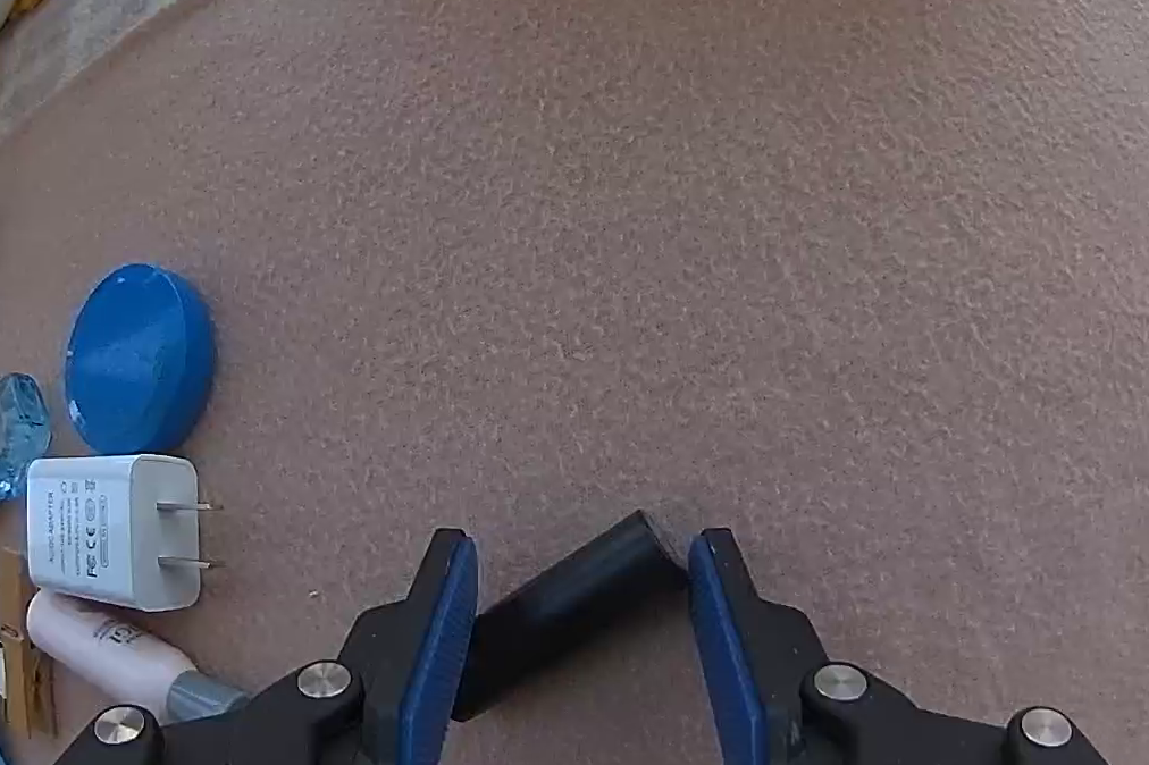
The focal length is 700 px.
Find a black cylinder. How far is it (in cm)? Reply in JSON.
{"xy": [611, 574], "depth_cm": 11.6}
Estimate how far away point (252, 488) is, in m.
0.147
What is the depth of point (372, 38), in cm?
16.4
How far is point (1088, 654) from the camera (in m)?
0.106
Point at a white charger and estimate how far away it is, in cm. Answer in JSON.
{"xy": [112, 523], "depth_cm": 12.8}
